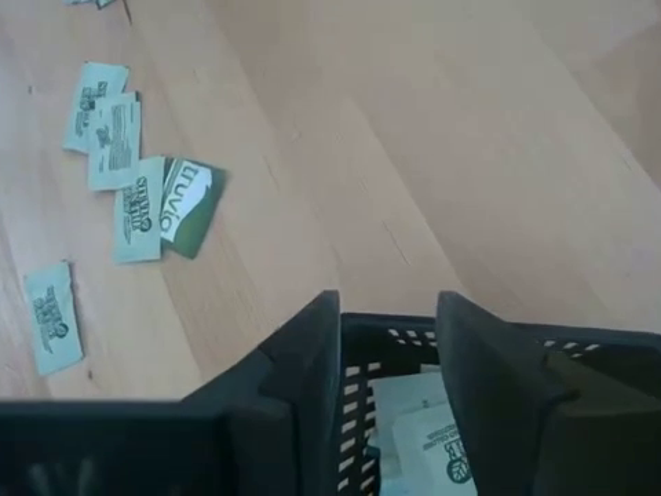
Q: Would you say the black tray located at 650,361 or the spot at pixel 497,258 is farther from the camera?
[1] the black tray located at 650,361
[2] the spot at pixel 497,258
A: [2] the spot at pixel 497,258
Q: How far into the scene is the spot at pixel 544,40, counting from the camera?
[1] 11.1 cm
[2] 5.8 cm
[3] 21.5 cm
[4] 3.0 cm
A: [3] 21.5 cm
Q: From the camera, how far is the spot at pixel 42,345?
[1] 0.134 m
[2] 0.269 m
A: [2] 0.269 m
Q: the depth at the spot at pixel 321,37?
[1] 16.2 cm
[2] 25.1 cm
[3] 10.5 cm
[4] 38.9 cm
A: [2] 25.1 cm
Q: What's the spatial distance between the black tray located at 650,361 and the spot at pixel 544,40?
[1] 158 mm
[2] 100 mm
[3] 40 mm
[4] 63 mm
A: [1] 158 mm
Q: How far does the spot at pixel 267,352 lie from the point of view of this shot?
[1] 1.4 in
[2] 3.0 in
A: [2] 3.0 in
